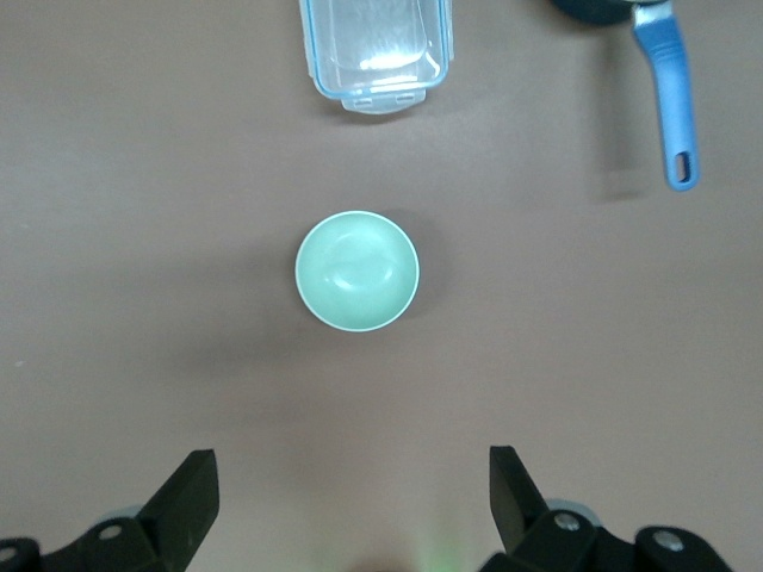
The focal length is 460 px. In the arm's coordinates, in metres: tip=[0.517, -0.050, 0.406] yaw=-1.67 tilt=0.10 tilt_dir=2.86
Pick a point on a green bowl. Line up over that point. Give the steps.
Green bowl: pixel (355, 261)
Where the gripper would land: (377, 268)
Gap right in the picture ≈ -0.026 m
Gap up in the picture ≈ 0.008 m
Picture right, in the arm's axes = (cos(yaw), sin(yaw)) = (cos(-1.67), sin(-1.67)) = (-0.099, -0.995)
Picture up, in the arm's axes = (-sin(yaw), cos(yaw)) = (0.995, -0.099)
Move = gap right · picture right + gap up · picture up = -0.026 · (-0.099, -0.995) + 0.008 · (0.995, -0.099) = (0.011, 0.025) m
New position = tip + move = (0.517, -0.050) + (0.011, 0.025) = (0.528, -0.025) m
Length of the move = √(0.011² + 0.025²) = 0.027 m
Already lined up (within 0.02 m)? 0.027 ≥ 0.02, so no
